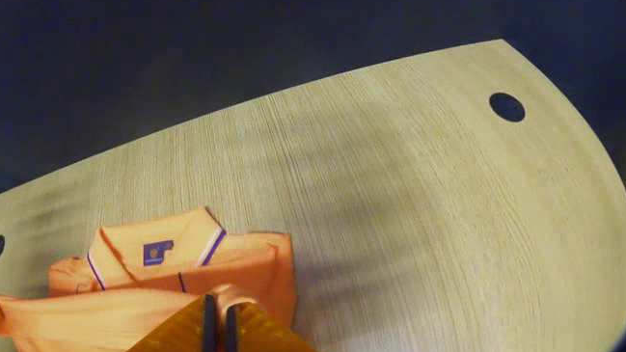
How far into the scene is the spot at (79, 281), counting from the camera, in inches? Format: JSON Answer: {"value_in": 10.9}
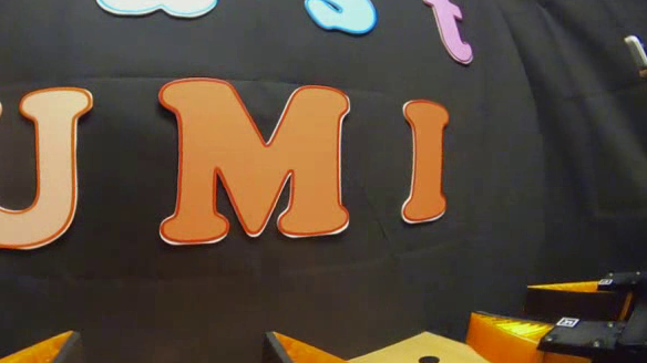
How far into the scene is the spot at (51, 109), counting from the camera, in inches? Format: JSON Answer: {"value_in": 18.6}
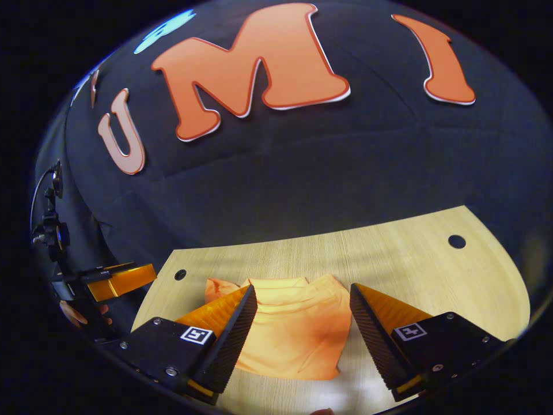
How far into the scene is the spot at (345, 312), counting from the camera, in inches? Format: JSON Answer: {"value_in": 11.0}
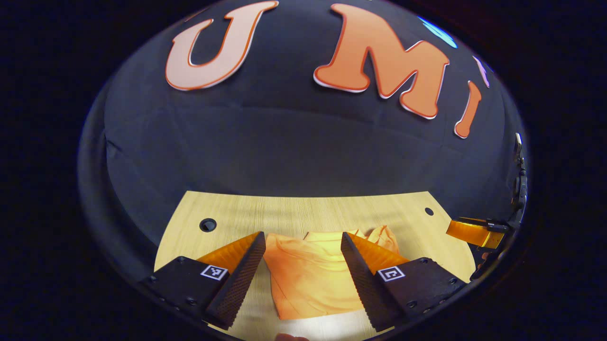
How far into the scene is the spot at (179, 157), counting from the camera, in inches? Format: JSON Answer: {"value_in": 12.2}
